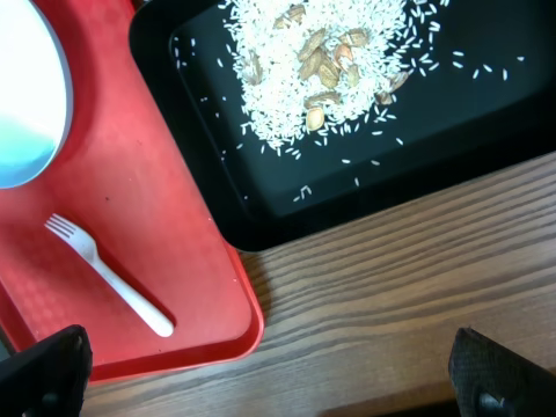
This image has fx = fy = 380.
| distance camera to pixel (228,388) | 0.383 metres |
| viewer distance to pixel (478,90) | 0.251 metres |
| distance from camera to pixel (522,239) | 0.278 metres |
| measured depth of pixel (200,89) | 0.288 metres |
